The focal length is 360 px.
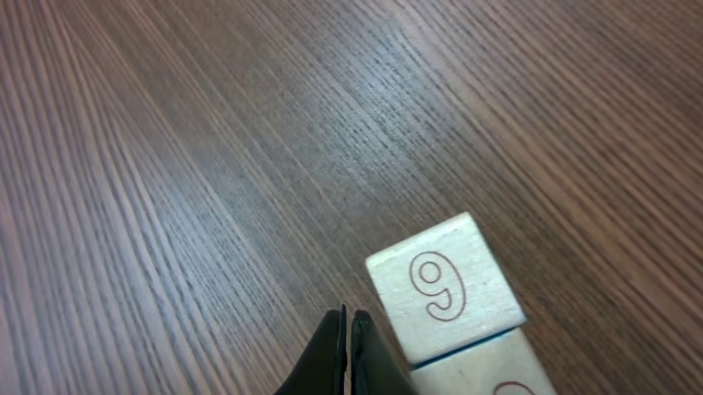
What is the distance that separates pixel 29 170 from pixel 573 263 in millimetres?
247

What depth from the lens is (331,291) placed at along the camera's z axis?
12.7cm

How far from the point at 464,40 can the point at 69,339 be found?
20.7cm

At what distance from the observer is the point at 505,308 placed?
3.32 inches

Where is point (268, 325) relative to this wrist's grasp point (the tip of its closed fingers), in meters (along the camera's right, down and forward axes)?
(-0.029, 0.013, 0.037)

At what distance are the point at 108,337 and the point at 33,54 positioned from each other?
0.536ft

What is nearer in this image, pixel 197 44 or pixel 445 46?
pixel 445 46

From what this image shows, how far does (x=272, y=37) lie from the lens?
15.2 centimetres

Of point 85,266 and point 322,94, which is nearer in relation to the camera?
point 322,94

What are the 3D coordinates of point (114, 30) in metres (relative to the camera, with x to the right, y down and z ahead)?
(-0.120, -0.086, 0.181)

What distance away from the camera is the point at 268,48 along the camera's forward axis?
0.152 metres

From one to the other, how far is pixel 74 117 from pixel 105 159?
0.113 feet

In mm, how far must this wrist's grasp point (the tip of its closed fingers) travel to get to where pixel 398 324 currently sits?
14

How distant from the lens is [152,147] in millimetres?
161

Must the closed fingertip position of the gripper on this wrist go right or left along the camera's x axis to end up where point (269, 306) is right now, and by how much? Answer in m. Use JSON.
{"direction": "left", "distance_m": 0.029}

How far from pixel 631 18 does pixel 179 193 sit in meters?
0.178

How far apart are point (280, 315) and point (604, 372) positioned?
103mm

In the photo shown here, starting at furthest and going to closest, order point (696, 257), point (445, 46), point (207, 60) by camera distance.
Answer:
point (207, 60), point (445, 46), point (696, 257)

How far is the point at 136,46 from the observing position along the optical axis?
0.174 metres

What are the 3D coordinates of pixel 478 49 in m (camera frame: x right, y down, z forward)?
(0.046, -0.052, 0.126)

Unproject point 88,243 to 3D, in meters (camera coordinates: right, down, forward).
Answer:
(-0.120, 0.021, 0.163)

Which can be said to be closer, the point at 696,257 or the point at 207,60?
the point at 696,257

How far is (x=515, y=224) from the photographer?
0.373 feet

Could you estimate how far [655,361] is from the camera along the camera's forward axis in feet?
0.321

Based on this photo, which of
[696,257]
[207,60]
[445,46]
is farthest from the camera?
[207,60]

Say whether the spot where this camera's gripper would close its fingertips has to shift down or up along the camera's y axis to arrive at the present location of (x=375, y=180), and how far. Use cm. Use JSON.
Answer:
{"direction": "up", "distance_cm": 4.1}

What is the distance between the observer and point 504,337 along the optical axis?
0.083 m
